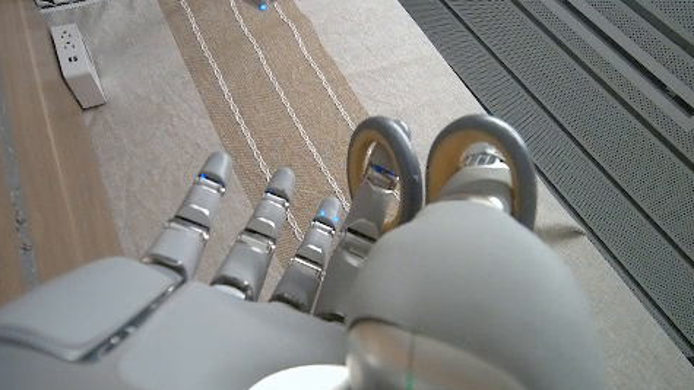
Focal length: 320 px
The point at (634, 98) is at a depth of 1.17m.
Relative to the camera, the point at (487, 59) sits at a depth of 1.57m.
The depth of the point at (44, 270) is 0.26m.
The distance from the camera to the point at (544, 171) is 1.49m.
